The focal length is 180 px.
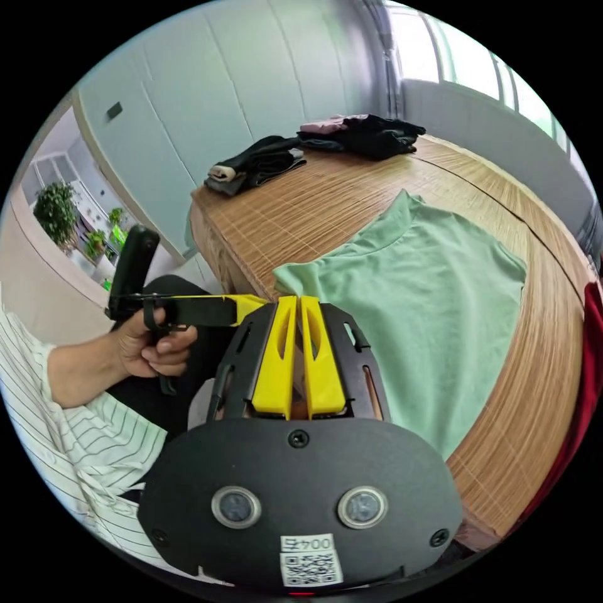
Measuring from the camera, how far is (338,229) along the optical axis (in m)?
0.355

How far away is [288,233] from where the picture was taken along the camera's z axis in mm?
377

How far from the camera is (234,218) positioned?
46.4 centimetres

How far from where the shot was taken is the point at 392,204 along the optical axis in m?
0.311

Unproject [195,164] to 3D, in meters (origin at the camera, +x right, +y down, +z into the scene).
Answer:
(-0.930, -1.199, 1.028)

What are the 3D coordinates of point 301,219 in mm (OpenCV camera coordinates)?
(-6, -209, 396)

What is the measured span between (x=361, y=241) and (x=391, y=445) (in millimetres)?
304

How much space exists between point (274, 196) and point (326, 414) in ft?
1.922

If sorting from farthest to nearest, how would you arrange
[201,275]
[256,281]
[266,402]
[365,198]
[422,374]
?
1. [201,275]
2. [365,198]
3. [256,281]
4. [422,374]
5. [266,402]

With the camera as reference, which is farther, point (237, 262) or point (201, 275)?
point (201, 275)

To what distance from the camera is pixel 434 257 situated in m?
0.263

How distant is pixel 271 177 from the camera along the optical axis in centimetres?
56.1

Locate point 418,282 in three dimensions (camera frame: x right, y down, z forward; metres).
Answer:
(0.188, -0.038, 0.250)

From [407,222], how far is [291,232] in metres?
0.258

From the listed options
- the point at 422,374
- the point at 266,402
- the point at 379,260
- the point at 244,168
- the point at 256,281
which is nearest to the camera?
the point at 266,402

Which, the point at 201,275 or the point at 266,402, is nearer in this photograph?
the point at 266,402

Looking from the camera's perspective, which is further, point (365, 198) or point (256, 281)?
point (365, 198)

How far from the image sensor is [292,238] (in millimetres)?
366

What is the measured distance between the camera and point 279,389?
65 millimetres

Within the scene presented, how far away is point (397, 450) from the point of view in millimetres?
39

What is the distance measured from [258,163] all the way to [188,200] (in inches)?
48.36

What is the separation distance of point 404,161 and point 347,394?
2.935 feet

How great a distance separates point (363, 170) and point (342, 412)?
0.712 meters
